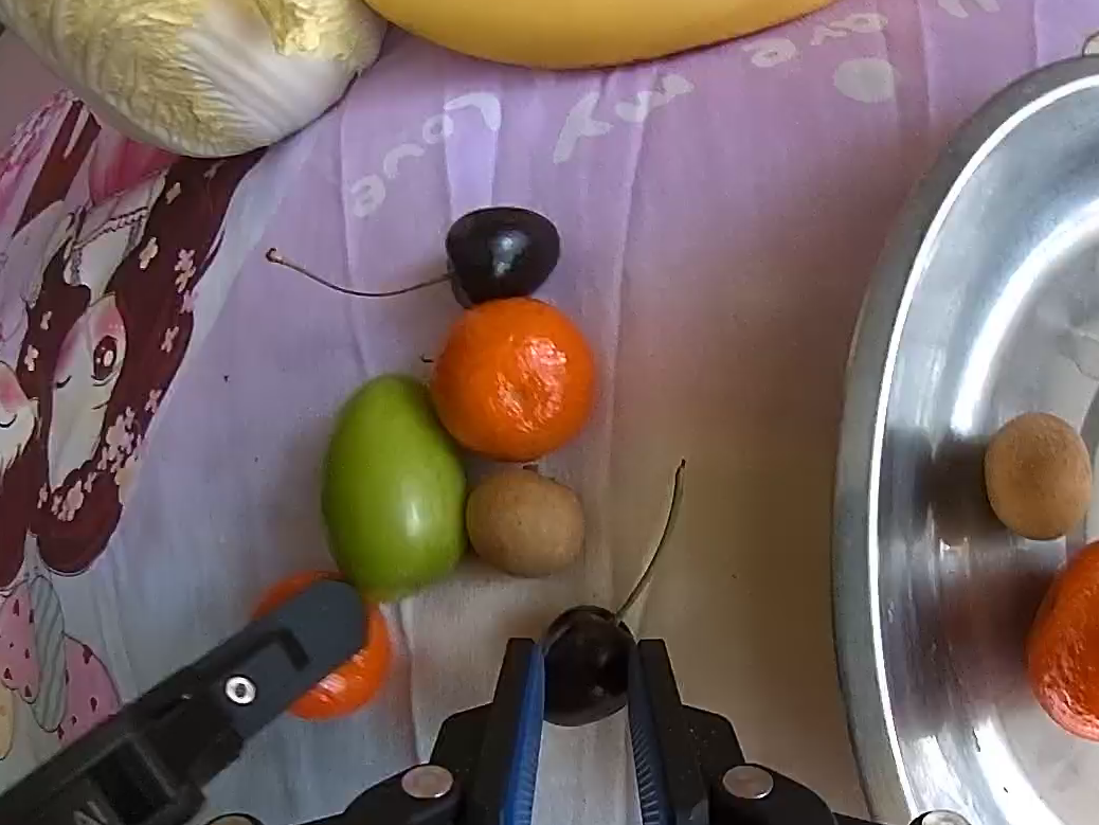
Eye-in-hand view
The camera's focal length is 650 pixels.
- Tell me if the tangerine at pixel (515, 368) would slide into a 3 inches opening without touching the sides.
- yes
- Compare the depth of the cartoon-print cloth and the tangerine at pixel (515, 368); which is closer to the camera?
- the tangerine
